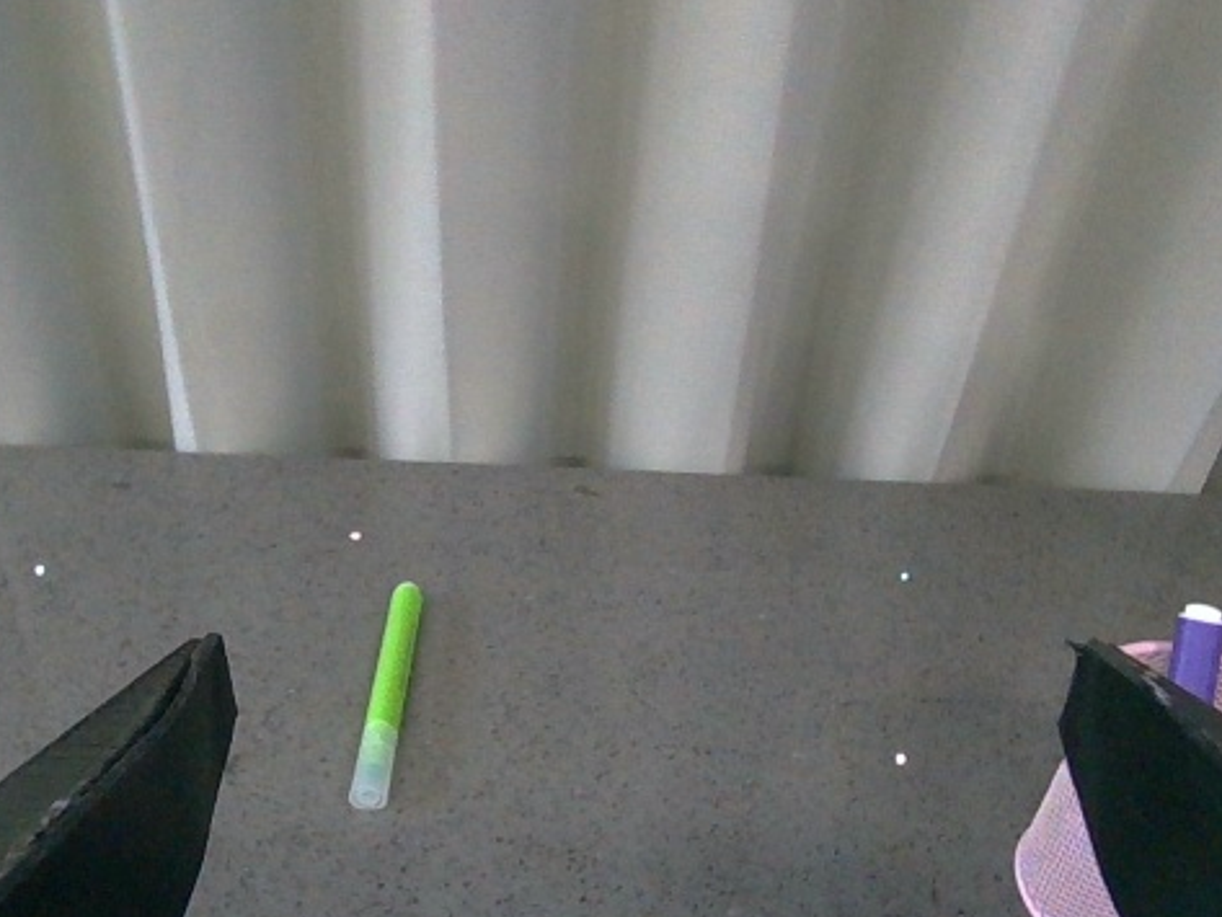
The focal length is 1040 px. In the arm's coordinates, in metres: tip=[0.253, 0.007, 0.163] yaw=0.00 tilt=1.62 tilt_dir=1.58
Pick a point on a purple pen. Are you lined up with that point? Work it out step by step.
Purple pen: pixel (1197, 649)
Spot straight below the gripper: below the image
Gap right in the image ≈ 0.233 m
Gap up in the image ≈ 0.219 m
Image right, in the arm's axes = (cos(yaw), sin(yaw)) = (cos(0.00), sin(0.00)) = (1.000, 0.000)
Image up, in the arm's axes = (-sin(yaw), cos(yaw)) = (0.000, 1.000)
Move = gap right × image right + gap up × image up = 0.233 × (1.000, 0.000) + 0.219 × (0.000, 1.000) = (0.233, 0.219) m
Goal = tip + move = (0.253, 0.007) + (0.233, 0.219) = (0.486, 0.226) m
Length of the move = √(0.233² + 0.219²) = 0.320 m
Lined up (within 0.02 m)? 0.320 ≥ 0.02, so no
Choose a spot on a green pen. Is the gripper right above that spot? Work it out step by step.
Green pen: pixel (370, 786)
Spot straight below the gripper: below the image
Gap right in the image ≈ -0.073 m
Gap up in the image ≈ 0.238 m
Image right, in the arm's axes = (cos(yaw), sin(yaw)) = (cos(0.00), sin(0.00)) = (1.000, 0.000)
Image up, in the arm's axes = (-sin(yaw), cos(yaw)) = (0.000, 1.000)
Move = gap right × image right + gap up × image up = -0.073 × (1.000, 0.000) + 0.238 × (0.000, 1.000) = (-0.073, 0.238) m
Goal = tip + move = (0.253, 0.007) + (-0.073, 0.238) = (0.180, 0.245) m
Length of the move = √((-0.073)² + 0.238²) = 0.249 m
Lined up (within 0.02 m)? 0.249 ≥ 0.02, so no
